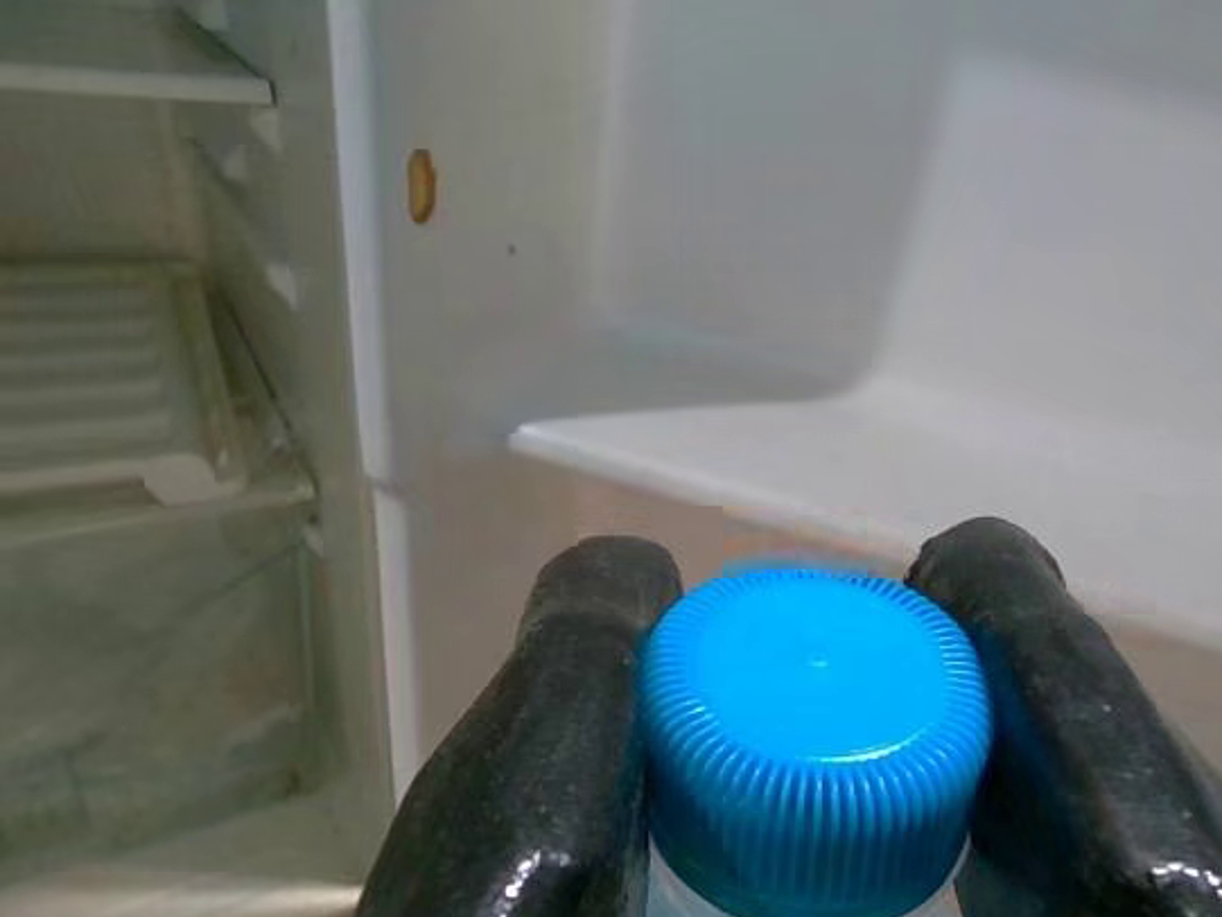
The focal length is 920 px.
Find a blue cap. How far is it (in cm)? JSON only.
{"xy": [816, 701], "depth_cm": 7.2}
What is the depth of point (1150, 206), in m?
0.200
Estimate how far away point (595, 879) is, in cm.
5.9
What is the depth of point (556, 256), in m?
0.220
